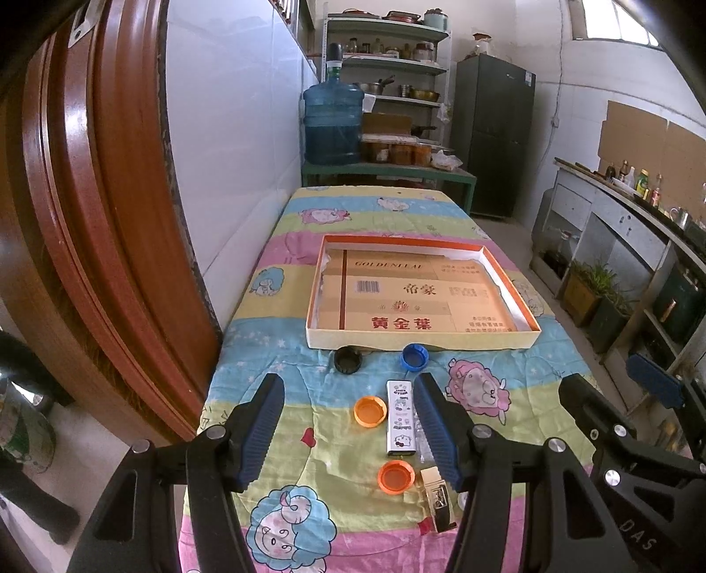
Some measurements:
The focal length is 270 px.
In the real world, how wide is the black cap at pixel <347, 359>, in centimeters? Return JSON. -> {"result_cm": 3.0}
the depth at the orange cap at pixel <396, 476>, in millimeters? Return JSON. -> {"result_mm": 198}
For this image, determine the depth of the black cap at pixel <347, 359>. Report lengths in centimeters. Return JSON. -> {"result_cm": 29.1}
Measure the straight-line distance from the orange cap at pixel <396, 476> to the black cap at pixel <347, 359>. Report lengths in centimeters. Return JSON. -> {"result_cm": 13.6}
